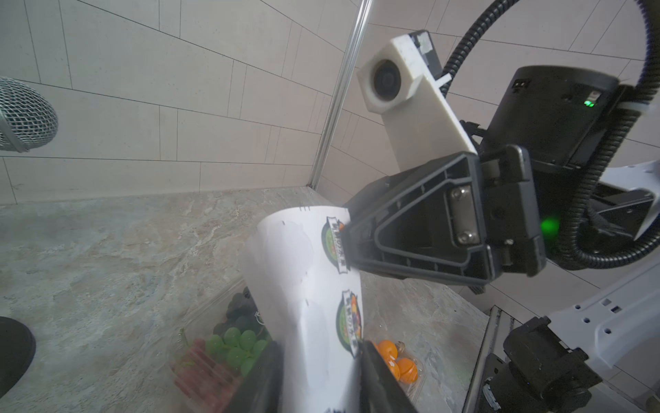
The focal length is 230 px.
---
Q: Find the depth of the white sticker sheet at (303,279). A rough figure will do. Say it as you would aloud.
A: Eighty-nine millimetres.
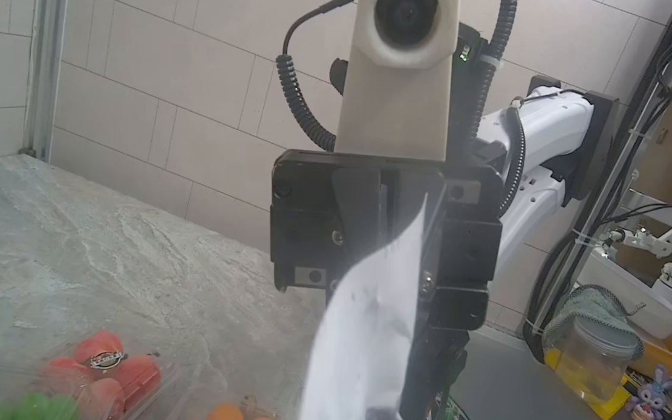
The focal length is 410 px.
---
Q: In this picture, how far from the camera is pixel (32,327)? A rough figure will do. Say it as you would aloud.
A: Four hundred thirty-eight millimetres.
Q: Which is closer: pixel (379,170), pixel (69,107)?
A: Pixel (379,170).
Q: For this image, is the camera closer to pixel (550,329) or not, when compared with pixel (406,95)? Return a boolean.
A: False
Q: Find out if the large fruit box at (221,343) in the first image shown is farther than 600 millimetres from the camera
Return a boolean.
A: False
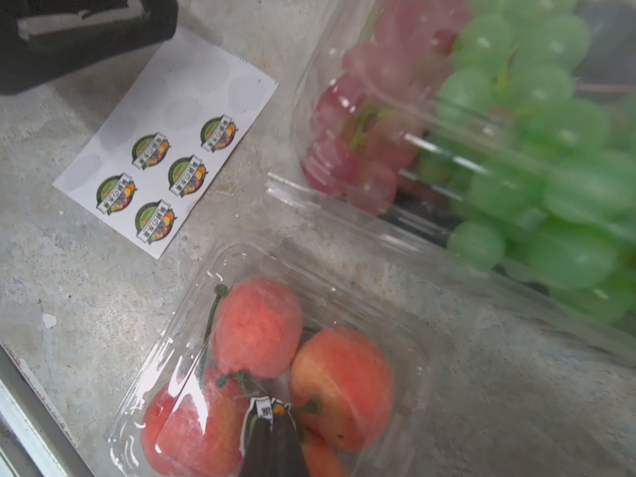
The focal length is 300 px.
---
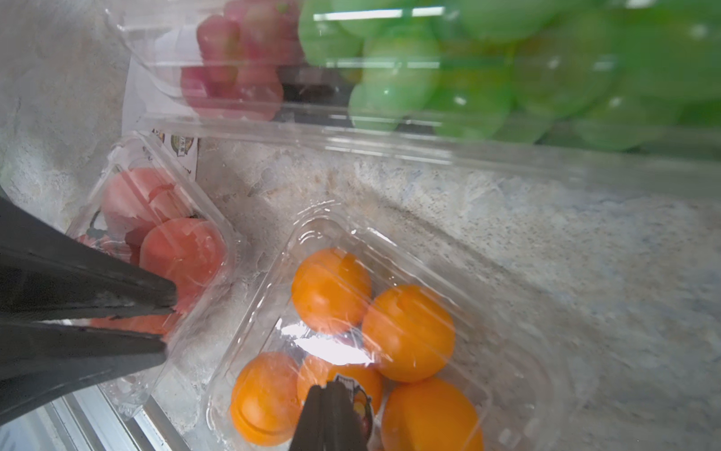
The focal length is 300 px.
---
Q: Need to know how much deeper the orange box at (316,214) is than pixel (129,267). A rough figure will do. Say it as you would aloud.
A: Forty-three millimetres.
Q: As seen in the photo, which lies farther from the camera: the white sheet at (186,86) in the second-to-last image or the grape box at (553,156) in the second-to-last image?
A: The white sheet.
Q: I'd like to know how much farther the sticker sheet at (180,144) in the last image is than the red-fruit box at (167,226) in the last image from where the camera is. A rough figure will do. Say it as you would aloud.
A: Forty-seven millimetres.
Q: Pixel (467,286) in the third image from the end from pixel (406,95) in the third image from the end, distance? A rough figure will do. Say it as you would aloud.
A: Eighty-five millimetres.
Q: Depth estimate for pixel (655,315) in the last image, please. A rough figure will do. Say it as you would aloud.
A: One hundred thirteen millimetres.
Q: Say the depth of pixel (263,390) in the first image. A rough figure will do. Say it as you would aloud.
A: Sixty-six millimetres.
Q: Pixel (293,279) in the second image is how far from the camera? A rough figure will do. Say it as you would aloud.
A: One hundred seventy-nine millimetres.
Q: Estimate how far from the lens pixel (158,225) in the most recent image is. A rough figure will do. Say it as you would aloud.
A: One hundred thirty-eight millimetres.
